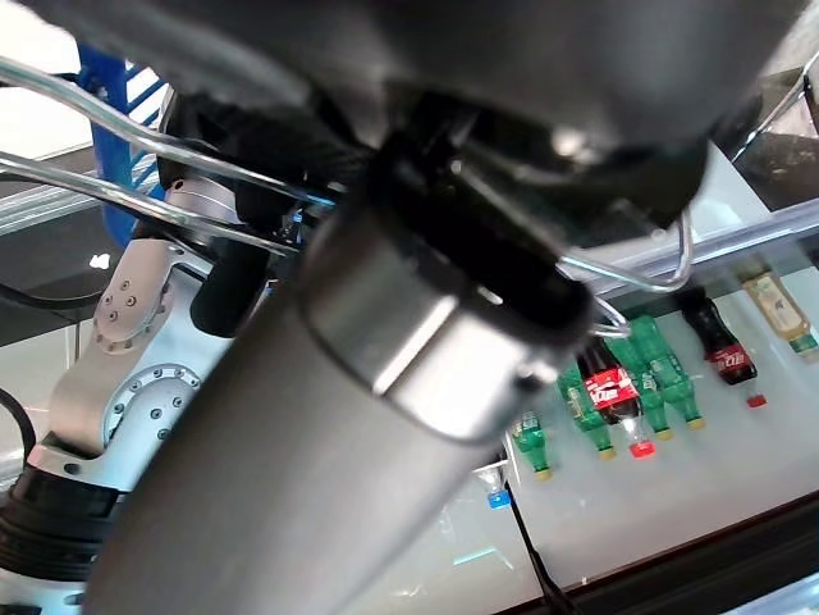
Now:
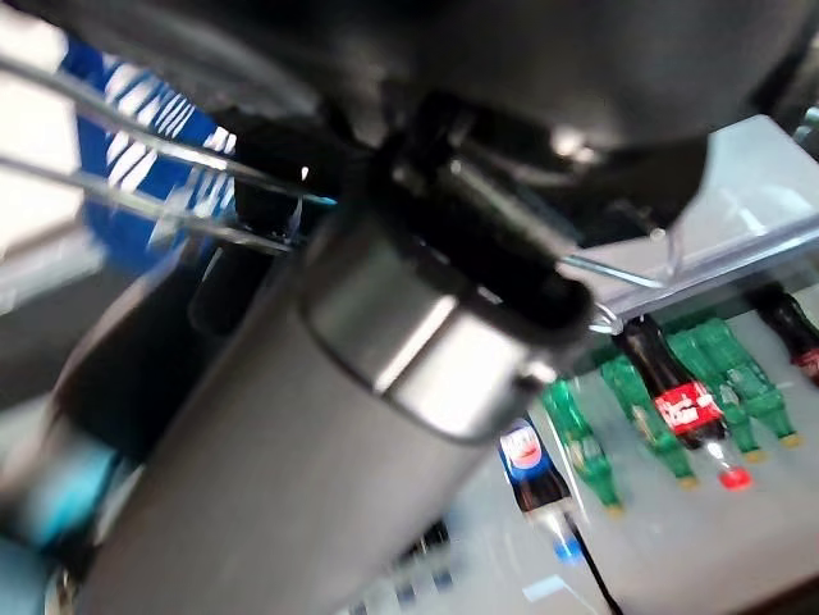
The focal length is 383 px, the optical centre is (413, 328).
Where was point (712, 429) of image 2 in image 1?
[629, 408]
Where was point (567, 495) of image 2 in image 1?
[504, 458]
